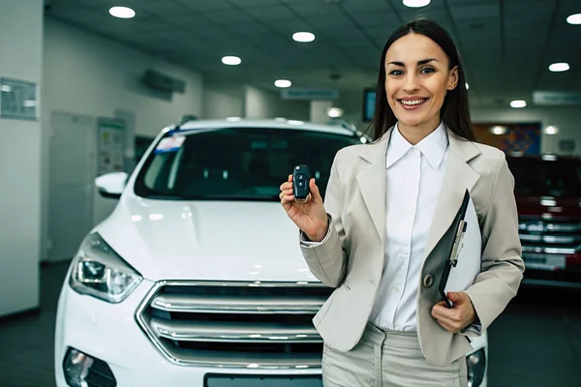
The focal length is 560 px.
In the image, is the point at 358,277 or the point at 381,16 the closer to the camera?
the point at 358,277

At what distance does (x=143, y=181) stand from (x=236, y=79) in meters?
11.2

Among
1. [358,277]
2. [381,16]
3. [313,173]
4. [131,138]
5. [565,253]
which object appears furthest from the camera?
[131,138]

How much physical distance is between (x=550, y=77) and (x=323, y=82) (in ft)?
17.8

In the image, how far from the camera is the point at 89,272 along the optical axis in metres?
2.12

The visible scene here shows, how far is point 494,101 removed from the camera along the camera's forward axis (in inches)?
688

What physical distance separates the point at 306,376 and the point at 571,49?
1035 centimetres

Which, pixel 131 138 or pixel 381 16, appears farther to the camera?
pixel 131 138

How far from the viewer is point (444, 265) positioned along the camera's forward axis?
3.62 feet

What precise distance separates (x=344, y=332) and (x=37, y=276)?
4.58 meters

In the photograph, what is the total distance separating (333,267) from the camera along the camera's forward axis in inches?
49.3

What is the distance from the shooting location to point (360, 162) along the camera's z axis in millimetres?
1313

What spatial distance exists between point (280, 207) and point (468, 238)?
1479 millimetres

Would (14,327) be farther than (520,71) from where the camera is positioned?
No

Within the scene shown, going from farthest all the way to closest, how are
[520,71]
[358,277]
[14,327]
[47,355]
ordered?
[520,71] → [14,327] → [47,355] → [358,277]

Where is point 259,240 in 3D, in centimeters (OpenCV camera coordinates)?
(-11, 18, 211)

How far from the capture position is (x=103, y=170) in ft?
30.5

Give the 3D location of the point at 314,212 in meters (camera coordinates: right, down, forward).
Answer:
(0.05, 0.04, 1.18)

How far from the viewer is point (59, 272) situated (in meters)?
7.48

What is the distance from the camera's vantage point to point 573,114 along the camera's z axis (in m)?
17.8

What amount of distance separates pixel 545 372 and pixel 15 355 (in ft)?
11.7

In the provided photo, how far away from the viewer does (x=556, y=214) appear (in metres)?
5.70

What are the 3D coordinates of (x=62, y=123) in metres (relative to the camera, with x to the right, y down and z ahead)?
(-3.43, -1.06, 8.45)
